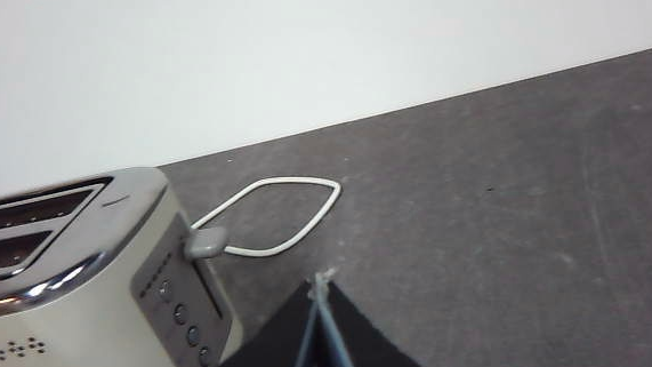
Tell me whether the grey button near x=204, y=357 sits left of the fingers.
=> Yep
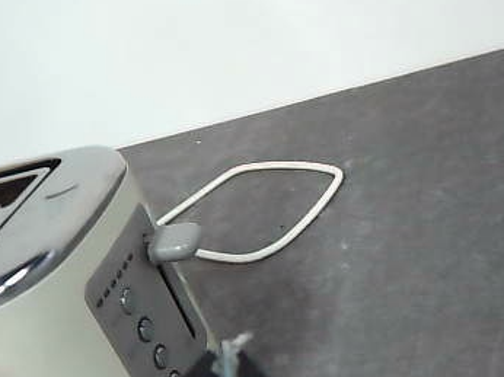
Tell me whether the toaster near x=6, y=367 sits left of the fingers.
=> Yep
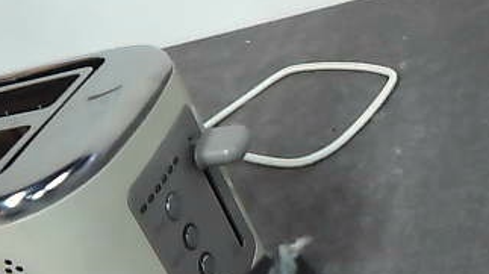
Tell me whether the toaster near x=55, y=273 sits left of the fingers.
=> Yep
